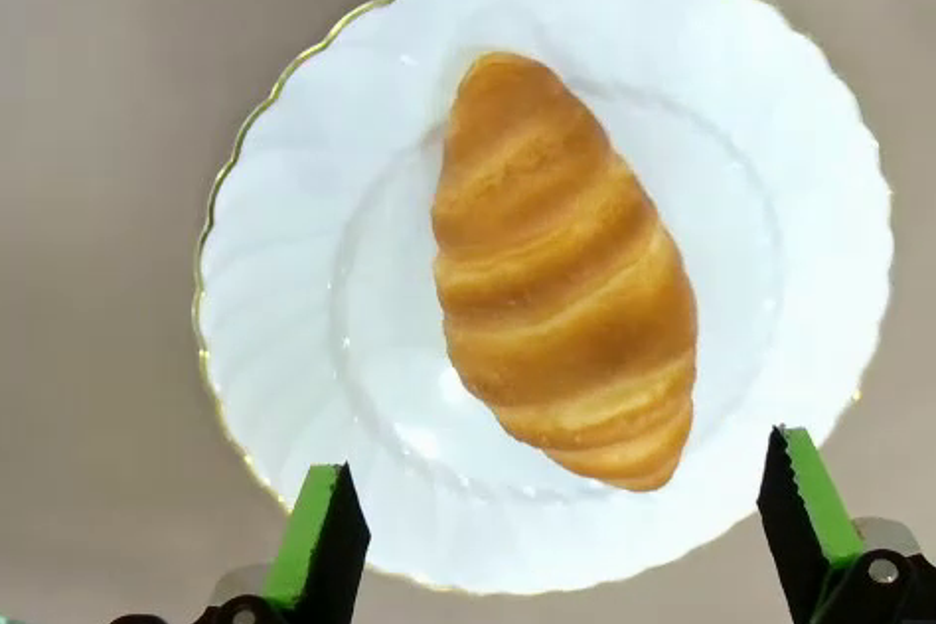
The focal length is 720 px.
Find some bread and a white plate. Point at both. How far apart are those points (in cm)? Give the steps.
Bread: pixel (559, 267), depth ~ 17.4 cm
White plate: pixel (747, 143), depth ~ 20.2 cm
Gap across the image ~ 6.9 cm
Depth gap = 20.2 - 17.4 = 2.8 cm
Total distance = sqrt(gap across the image**2 + depth gap**2) = sqrt(6.9**2 + 2.8**2) = 7.4 cm
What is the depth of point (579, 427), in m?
0.189
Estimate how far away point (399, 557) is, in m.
0.241
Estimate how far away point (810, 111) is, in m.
0.197
